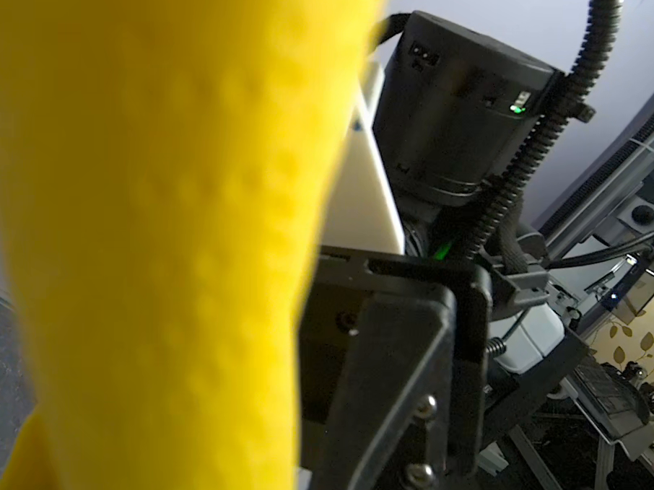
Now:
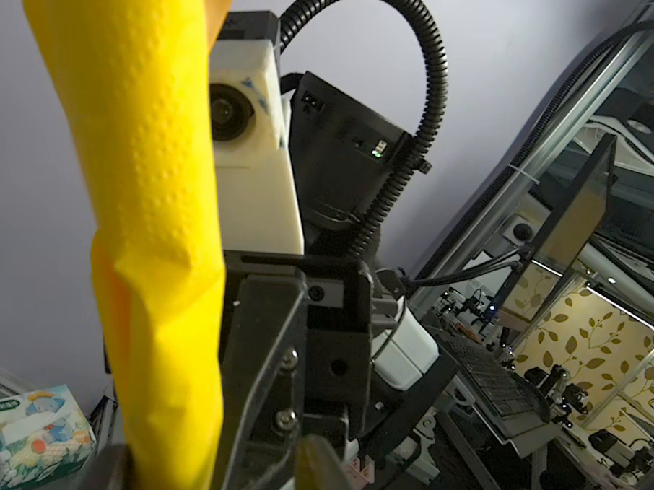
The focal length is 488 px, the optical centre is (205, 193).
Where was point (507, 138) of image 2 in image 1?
[634, 108]
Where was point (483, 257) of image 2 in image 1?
[594, 243]
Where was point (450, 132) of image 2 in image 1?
hidden
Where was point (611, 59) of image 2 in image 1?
out of view
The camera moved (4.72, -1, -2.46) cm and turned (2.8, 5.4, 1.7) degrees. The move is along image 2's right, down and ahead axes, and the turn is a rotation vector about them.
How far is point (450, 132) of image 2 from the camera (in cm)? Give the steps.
Match in image 1: hidden, so can't triangulate
Estimated depth ≈ 68.2 cm
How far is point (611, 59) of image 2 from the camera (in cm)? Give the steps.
Match in image 1: out of view, so can't triangulate
Estimated depth ≈ 64.3 cm
